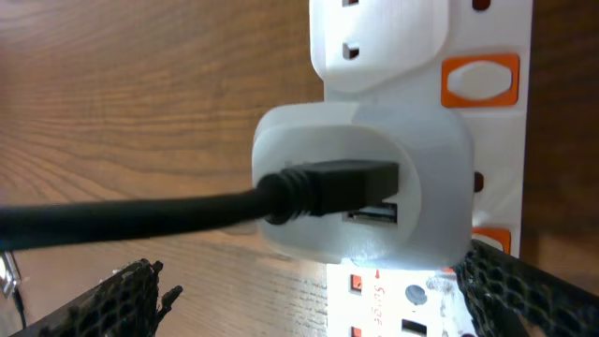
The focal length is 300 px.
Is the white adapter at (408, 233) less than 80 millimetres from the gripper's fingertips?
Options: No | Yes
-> Yes
